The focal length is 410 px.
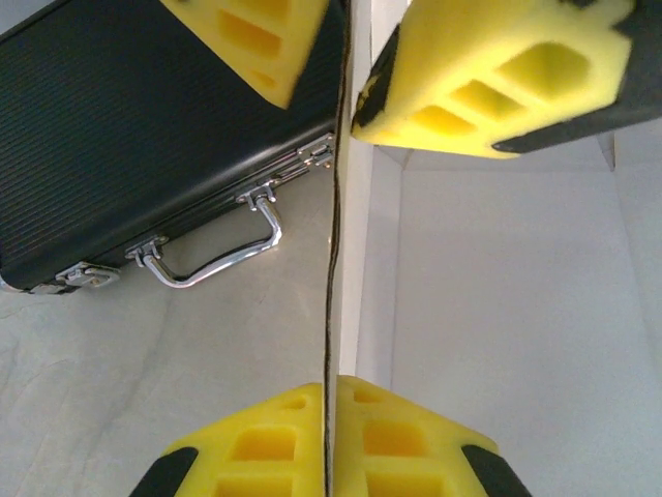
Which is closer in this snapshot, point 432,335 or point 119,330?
point 432,335

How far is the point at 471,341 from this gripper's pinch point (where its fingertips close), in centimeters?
18.5

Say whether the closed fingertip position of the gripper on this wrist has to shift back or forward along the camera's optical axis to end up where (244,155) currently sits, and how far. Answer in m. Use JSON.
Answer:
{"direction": "forward", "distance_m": 0.156}

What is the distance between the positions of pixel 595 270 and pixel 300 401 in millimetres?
235

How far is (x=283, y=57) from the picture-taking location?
65 millimetres

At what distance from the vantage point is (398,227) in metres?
0.273

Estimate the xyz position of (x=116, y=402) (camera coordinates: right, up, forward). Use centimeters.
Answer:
(-16.2, -11.8, 31.2)

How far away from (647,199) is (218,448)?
285mm

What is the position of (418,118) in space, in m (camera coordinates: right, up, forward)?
(0.015, 0.022, 0.067)

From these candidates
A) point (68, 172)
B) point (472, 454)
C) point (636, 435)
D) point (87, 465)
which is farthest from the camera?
point (87, 465)

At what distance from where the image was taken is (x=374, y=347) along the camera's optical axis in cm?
26.3

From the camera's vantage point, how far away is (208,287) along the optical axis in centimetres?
30.9

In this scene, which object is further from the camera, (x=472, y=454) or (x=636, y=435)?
(x=636, y=435)

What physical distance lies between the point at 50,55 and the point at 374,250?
28.1 centimetres

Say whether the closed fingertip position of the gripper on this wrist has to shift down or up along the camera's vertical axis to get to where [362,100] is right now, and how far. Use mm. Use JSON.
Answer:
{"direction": "up", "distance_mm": 69}

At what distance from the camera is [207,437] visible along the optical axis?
66 mm

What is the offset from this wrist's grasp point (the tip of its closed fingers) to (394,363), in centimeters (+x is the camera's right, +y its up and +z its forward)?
(4.4, -3.8, 16.7)

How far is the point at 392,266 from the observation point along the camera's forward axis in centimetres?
27.0

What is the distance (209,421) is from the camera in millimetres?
291

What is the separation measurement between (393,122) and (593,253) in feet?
0.759

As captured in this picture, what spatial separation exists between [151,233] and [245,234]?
0.066 meters

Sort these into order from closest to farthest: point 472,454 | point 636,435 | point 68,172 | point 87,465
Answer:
point 472,454 < point 636,435 < point 68,172 < point 87,465

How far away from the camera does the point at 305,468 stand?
0.058 m

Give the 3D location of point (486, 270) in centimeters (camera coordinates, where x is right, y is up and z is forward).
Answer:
(10.3, -1.3, 25.7)

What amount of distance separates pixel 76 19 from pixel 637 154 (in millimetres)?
399

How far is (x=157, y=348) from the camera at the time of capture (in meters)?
0.311

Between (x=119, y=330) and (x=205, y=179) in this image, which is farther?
(x=119, y=330)
